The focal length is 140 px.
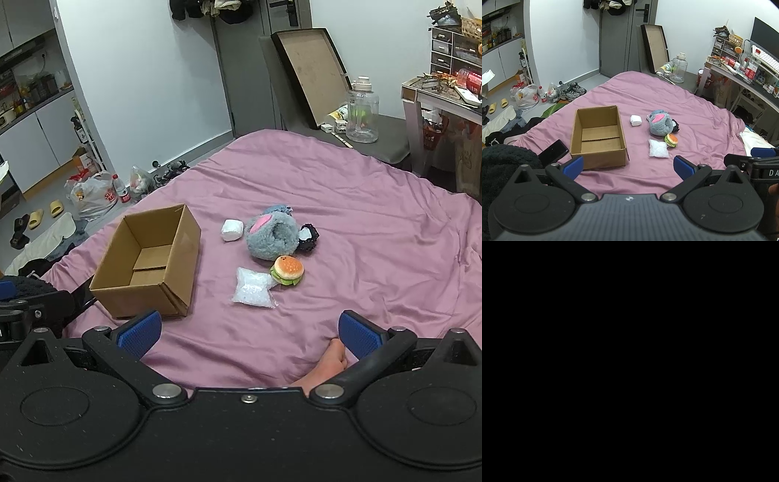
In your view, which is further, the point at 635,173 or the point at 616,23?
the point at 616,23

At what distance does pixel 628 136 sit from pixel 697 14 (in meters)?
1.192

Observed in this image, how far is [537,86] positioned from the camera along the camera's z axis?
1.291 metres

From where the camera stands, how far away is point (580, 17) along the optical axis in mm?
1179

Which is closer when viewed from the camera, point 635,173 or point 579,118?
point 635,173

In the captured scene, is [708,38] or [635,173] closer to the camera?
[635,173]

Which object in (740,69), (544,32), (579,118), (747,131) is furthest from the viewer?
(544,32)

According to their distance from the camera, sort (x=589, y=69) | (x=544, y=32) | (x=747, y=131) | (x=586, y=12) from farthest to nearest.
(x=589, y=69), (x=586, y=12), (x=544, y=32), (x=747, y=131)

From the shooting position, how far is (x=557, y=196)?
54mm

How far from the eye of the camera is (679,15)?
915mm

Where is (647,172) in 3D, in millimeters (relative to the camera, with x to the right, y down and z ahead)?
(56, 153, 406)

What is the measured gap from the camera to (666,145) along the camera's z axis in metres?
0.465

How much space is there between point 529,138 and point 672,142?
559mm

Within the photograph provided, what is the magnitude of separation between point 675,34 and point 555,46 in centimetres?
122.4

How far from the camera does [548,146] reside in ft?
1.520

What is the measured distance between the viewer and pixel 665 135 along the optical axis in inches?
19.88

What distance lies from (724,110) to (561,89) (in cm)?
152.5

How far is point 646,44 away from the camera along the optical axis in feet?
3.046

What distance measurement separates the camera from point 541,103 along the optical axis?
1324 millimetres

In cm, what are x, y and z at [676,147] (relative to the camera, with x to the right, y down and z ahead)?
(17.2, 8.7, 48.0)

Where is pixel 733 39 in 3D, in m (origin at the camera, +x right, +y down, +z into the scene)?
(0.775, -0.626, 0.658)

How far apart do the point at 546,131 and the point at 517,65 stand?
1.834 metres

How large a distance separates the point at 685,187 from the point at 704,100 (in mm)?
812
